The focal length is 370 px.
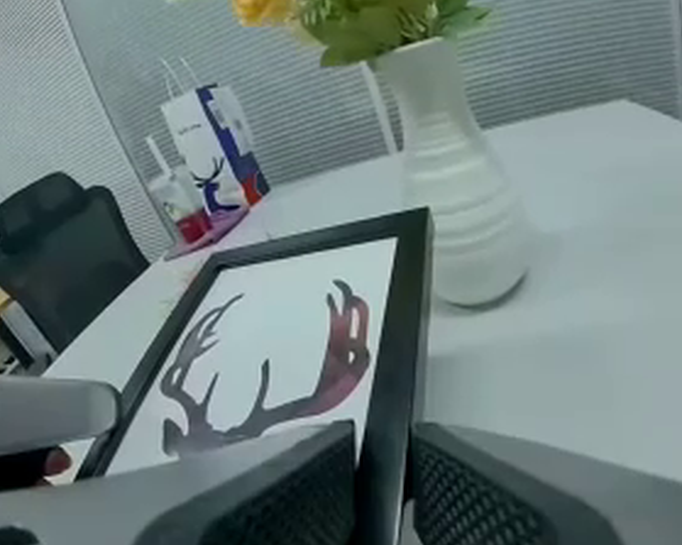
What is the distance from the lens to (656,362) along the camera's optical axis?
0.18 m

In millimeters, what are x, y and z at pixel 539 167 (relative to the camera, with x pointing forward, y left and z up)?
(467, -281, 150)

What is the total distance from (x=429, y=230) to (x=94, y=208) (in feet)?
4.84

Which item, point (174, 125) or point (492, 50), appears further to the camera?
point (492, 50)

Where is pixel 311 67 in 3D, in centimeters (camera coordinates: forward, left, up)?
(113.9, 11.0, 68.8)

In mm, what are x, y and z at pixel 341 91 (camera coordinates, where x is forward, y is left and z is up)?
(1165, 9, 611)

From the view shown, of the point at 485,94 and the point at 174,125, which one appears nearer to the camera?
the point at 174,125

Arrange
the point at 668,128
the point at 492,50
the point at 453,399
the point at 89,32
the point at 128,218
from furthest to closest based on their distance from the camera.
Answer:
1. the point at 128,218
2. the point at 89,32
3. the point at 492,50
4. the point at 668,128
5. the point at 453,399

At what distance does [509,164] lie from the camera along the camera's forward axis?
0.51 meters

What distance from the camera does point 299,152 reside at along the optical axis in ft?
4.34

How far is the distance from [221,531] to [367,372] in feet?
0.27

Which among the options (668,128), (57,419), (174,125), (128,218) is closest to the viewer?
(57,419)

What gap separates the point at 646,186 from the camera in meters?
0.33

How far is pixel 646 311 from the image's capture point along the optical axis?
0.21 meters

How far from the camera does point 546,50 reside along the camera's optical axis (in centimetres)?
93.4

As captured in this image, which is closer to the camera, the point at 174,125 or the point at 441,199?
the point at 441,199

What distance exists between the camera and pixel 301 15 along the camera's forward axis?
0.583ft

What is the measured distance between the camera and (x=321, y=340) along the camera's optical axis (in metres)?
0.15

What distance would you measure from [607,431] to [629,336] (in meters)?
0.08

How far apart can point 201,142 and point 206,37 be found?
70.8 cm

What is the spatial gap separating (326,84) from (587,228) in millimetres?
1078

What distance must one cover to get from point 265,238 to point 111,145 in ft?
4.39

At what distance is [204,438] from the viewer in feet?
0.48
